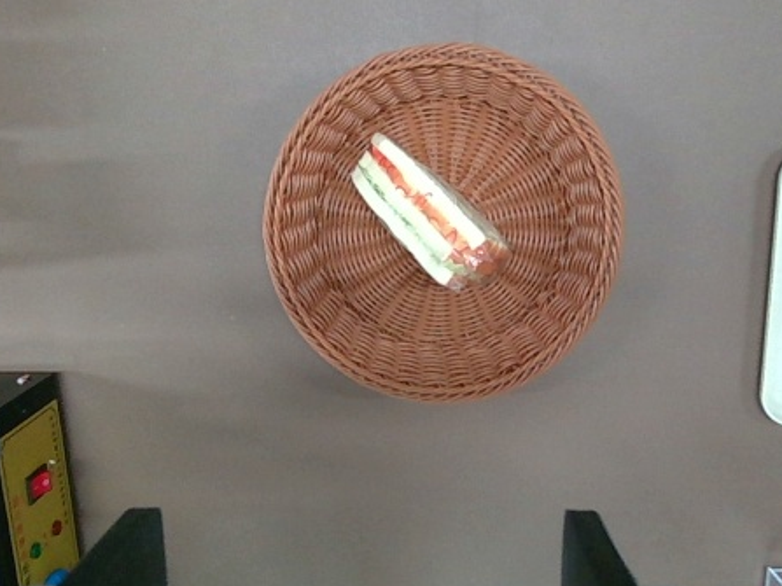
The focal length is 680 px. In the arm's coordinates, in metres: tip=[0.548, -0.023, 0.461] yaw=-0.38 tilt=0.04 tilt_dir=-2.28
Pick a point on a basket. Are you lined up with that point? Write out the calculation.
Basket: pixel (555, 313)
Where the gripper would land: (409, 260)
Offset right in the picture ≈ 0.127 m
Offset up in the picture ≈ -0.046 m
Picture right, in the arm's axes = (cos(yaw), sin(yaw)) = (cos(-0.38), sin(-0.38)) = (0.929, -0.371)
Picture up, in the arm's axes = (-sin(yaw), cos(yaw)) = (0.371, 0.929)
Move = offset right · picture right + offset up · picture up = 0.127 · (0.929, -0.371) + (-0.046) · (0.371, 0.929) = (0.101, -0.090) m
Target = tip + move = (0.548, -0.023) + (0.101, -0.090) = (0.649, -0.113) m
Length of the move = √(0.101² + (-0.090)²) = 0.135 m
Lined up (within 0.02 m)? 0.135 ≥ 0.02, so no
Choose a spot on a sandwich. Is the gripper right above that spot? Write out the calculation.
Sandwich: pixel (429, 210)
Where the gripper would land: (409, 260)
Offset right in the picture ≈ 0.017 m
Offset up in the picture ≈ 0.049 m
Picture right, in the arm's axes = (cos(yaw), sin(yaw)) = (cos(-0.38), sin(-0.38)) = (0.929, -0.371)
Picture up, in the arm's axes = (-sin(yaw), cos(yaw)) = (0.371, 0.929)
Move = offset right · picture right + offset up · picture up = 0.017 · (0.929, -0.371) + 0.049 · (0.371, 0.929) = (0.034, 0.039) m
Target = tip + move = (0.548, -0.023) + (0.034, 0.039) = (0.582, 0.016) m
Length of the move = √(0.034² + 0.039²) = 0.052 m
Lined up (within 0.02 m)? 0.052 ≥ 0.02, so no
